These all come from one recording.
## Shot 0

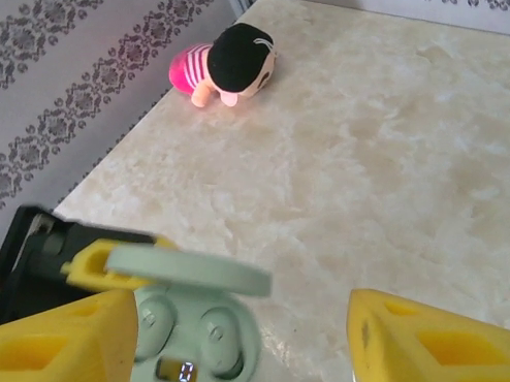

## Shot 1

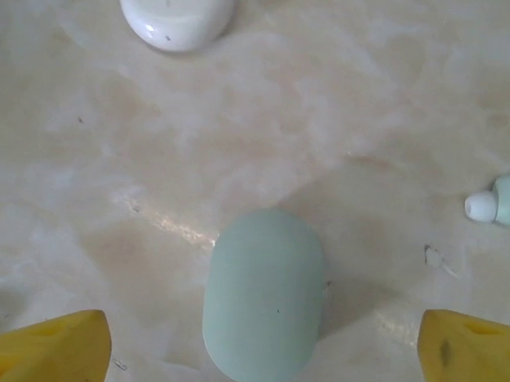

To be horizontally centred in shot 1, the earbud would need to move left.
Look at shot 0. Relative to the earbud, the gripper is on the right.
